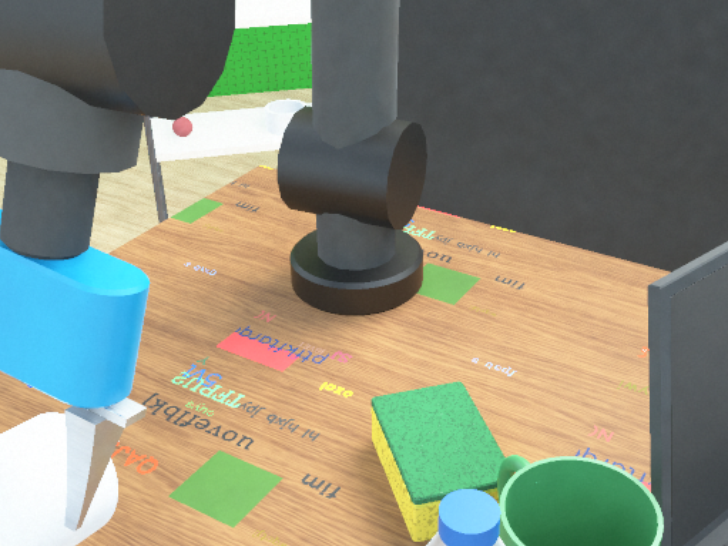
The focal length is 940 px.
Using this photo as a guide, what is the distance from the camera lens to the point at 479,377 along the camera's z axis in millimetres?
770

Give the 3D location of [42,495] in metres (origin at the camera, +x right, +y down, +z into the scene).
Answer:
(-0.164, 0.114, 0.485)

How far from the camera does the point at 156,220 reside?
2872mm

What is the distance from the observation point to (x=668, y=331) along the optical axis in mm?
516

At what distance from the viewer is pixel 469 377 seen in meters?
0.771

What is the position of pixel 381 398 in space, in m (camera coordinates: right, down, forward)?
(0.013, 0.092, 0.685)

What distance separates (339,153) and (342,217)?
0.202ft

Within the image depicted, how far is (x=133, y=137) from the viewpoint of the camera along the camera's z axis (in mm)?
430

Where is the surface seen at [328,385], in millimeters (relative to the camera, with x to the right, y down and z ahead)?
(-29, 92, 766)

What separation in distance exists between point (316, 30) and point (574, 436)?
38.4 cm

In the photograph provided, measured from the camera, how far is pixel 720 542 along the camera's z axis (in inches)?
23.41

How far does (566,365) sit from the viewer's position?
78.1cm

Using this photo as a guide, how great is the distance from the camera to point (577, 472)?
0.553 m

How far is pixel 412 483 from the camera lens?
1.996 ft
